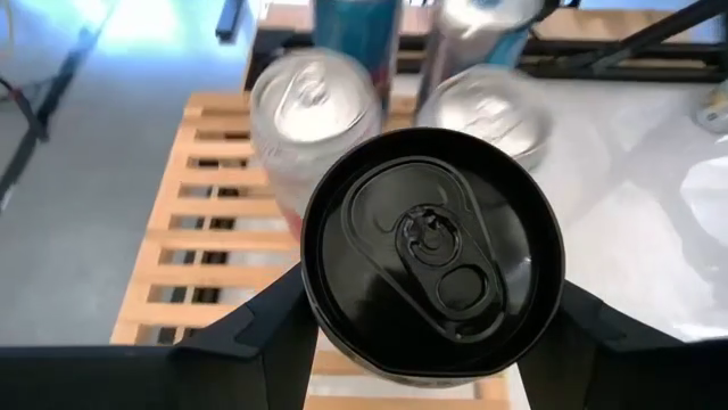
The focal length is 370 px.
- the black-topped can at column 432, row 268 how wide
A rough figure will do.
- 2 in
- Give me the range from the camera to the black-topped can at column 432, row 268. A rough figure will do.
- 3 in
